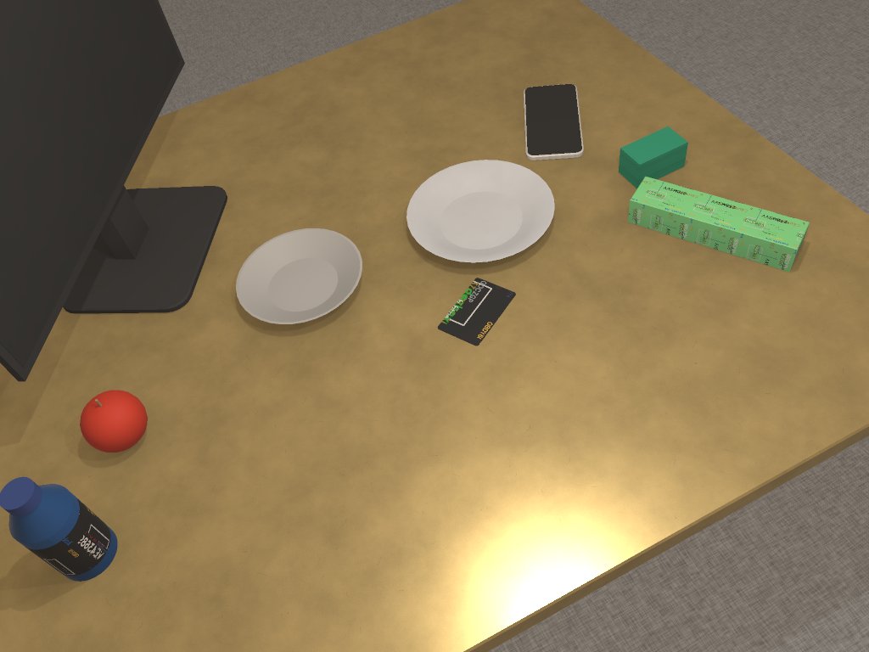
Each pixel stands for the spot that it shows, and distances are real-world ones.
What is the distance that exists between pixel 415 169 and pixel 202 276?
0.31 m

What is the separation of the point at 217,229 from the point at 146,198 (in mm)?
128

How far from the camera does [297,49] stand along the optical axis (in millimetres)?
2626

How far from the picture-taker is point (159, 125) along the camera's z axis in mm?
1174

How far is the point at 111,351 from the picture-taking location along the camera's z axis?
0.90 meters

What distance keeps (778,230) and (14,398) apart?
87.5 cm

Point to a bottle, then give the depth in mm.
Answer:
(58, 528), 658 mm

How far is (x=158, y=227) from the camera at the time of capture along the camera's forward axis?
1.01 m

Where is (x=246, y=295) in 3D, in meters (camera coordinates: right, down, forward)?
(-0.221, -0.035, 0.902)

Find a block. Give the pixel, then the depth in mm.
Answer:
(653,156), 929 mm

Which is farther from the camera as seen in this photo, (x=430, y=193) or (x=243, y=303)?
(x=430, y=193)

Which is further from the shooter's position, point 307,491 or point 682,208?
point 682,208

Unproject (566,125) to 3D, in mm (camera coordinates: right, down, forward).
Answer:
(179, -272, 1038)

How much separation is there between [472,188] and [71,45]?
1.595 ft

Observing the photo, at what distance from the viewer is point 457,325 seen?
0.86m

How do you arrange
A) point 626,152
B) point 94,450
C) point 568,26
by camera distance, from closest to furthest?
point 94,450 < point 626,152 < point 568,26

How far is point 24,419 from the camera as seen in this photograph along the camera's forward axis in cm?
85.1

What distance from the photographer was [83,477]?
2.605 ft

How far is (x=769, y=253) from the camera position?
0.84m
